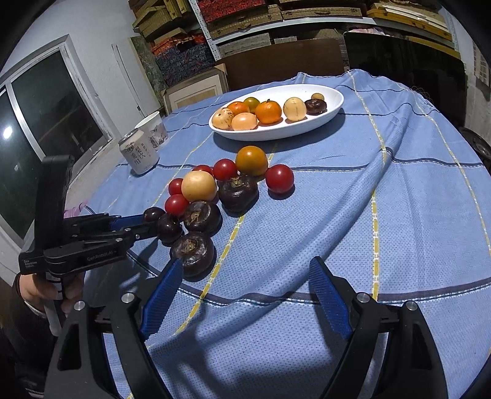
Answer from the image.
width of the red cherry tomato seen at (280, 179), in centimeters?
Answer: 2.9
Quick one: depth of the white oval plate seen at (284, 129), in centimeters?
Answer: 22.9
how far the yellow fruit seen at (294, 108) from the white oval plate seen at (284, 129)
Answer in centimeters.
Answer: 6.8
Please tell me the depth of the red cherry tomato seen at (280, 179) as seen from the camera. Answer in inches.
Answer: 7.2
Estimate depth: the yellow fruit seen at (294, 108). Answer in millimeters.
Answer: 262
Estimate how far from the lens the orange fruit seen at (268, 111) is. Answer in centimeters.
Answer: 28.3
